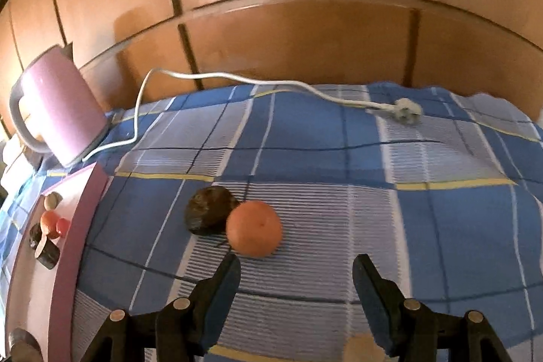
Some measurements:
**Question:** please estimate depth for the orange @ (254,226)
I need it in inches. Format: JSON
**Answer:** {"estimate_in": 6.0}

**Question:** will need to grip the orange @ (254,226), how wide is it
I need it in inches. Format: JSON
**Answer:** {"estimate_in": 1.5}

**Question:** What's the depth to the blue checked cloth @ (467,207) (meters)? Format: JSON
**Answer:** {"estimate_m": 0.172}

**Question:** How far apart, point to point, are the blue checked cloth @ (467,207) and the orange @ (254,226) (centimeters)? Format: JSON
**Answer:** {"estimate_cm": 18.8}

